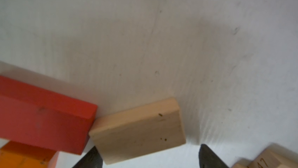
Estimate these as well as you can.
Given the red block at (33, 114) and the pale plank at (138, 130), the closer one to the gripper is the pale plank.
